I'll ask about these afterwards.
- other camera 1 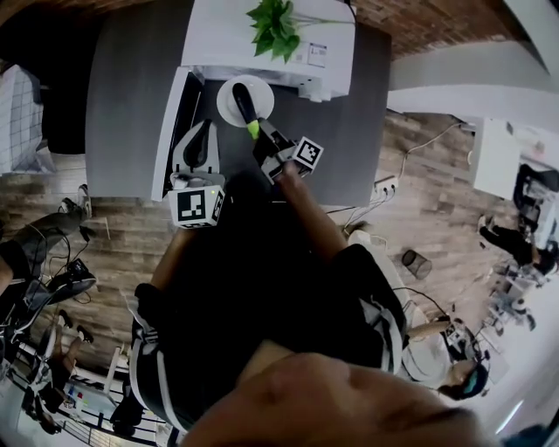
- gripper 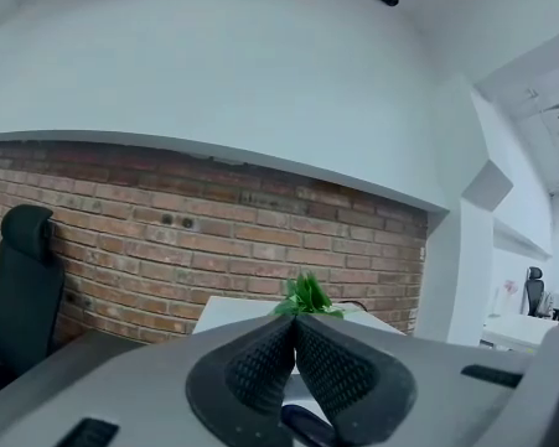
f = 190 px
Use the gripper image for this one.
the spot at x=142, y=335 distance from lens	20.0 inches
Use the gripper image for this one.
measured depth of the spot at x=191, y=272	22.5 inches
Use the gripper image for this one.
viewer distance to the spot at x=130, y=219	21.4 inches
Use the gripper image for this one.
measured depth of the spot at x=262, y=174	25.3 inches
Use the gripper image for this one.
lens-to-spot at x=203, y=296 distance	22.4 inches
